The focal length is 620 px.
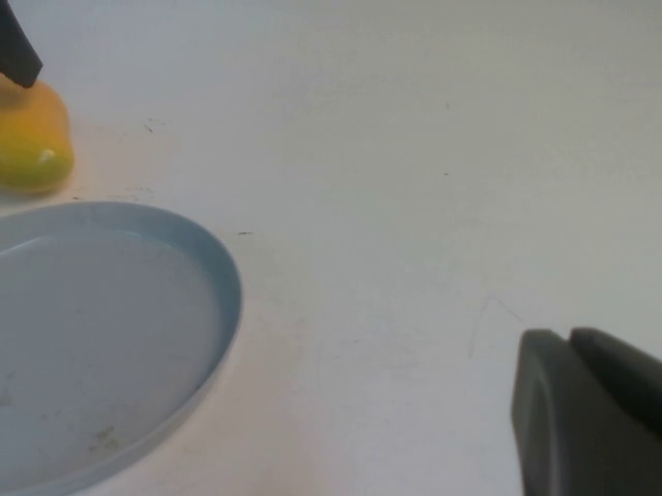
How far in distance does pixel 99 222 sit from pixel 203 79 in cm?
19.6

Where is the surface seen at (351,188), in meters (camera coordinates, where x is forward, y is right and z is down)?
(0.378, 0.018, -0.041)

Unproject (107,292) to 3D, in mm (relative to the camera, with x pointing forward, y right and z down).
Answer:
(302, -104, 18)

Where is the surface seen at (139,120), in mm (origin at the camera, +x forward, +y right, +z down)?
(431, -126, -93)

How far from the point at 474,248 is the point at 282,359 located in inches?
5.05

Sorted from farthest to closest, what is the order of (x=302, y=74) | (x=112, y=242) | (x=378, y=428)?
(x=302, y=74) > (x=112, y=242) > (x=378, y=428)

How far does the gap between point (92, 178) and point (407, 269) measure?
0.651 feet

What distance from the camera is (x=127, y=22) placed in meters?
0.56

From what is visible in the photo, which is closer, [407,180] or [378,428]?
[378,428]

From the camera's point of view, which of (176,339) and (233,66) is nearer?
(176,339)

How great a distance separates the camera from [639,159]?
16.21 inches

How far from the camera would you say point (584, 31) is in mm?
573

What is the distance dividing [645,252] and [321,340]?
0.19m

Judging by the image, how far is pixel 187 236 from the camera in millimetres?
317

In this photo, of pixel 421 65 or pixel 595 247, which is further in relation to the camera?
pixel 421 65

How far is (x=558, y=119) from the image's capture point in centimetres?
44.9

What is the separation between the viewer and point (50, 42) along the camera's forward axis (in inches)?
20.79

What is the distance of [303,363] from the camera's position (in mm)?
276

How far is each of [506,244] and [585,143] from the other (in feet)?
0.44

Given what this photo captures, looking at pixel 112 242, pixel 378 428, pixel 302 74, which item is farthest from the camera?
pixel 302 74

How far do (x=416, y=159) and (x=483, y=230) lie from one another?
0.256 feet

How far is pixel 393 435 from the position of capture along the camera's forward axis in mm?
250

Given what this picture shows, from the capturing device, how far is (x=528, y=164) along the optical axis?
403mm
